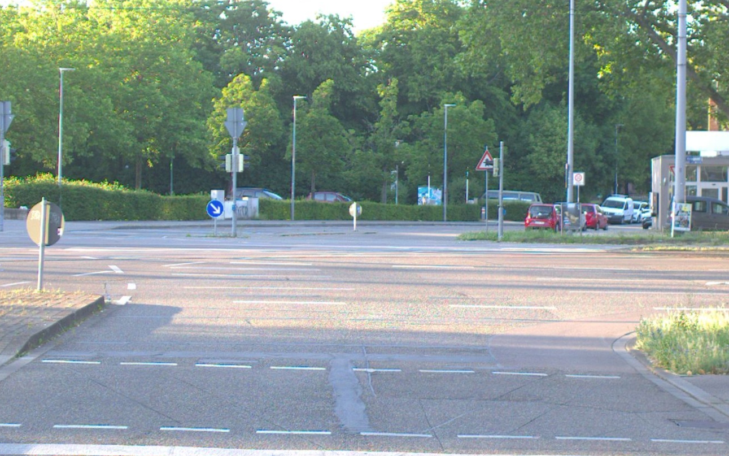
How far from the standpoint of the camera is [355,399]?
1517 centimetres

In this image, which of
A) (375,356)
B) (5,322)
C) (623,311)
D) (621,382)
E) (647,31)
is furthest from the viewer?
(647,31)

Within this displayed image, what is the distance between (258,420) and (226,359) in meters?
4.50

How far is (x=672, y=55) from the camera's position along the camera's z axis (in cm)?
7626

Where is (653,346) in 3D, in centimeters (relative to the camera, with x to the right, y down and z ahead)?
(310, 126, 2077)

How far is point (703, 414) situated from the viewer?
49.4 ft

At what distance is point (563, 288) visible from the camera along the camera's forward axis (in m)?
30.3

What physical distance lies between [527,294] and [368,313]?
4985mm

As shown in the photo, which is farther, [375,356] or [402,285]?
[402,285]

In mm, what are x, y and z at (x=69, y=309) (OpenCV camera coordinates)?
(-3348, 922, 21918)

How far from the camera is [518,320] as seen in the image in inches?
960

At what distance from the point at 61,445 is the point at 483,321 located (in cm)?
1245

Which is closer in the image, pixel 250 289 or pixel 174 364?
pixel 174 364

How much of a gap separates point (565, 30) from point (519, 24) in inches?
150

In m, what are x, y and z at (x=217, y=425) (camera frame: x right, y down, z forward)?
(-1.00, 1.34, 13.14)

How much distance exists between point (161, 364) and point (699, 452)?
6.13m

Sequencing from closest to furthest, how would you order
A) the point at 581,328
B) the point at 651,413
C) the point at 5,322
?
the point at 651,413
the point at 5,322
the point at 581,328

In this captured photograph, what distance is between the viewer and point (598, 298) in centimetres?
2844

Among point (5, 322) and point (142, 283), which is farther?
point (142, 283)

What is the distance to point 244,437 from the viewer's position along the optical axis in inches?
498

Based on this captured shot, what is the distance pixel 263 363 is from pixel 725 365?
4.39 meters

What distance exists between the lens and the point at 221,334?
820 inches

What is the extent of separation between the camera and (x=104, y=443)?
12.0 m
